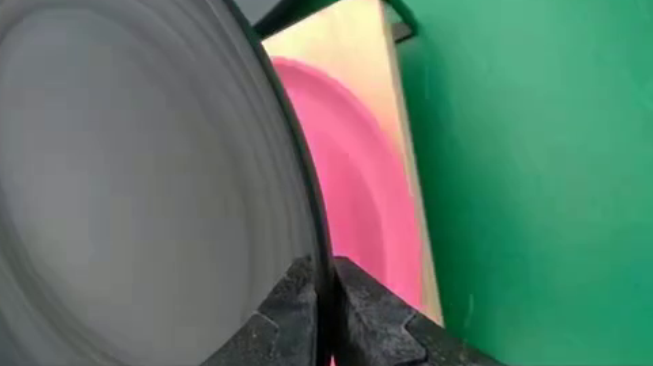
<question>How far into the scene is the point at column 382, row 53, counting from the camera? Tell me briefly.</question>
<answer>178 millimetres or so.</answer>
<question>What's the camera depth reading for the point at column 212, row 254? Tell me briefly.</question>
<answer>That's 130 millimetres.</answer>
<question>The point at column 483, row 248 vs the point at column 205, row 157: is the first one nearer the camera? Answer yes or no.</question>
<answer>no</answer>
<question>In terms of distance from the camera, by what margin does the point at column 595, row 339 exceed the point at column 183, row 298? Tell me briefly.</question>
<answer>Approximately 34 millimetres.</answer>
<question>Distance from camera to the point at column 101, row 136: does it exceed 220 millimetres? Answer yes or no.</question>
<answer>no</answer>
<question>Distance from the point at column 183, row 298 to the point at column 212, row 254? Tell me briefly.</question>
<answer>About 20 millimetres, straight-line.</answer>
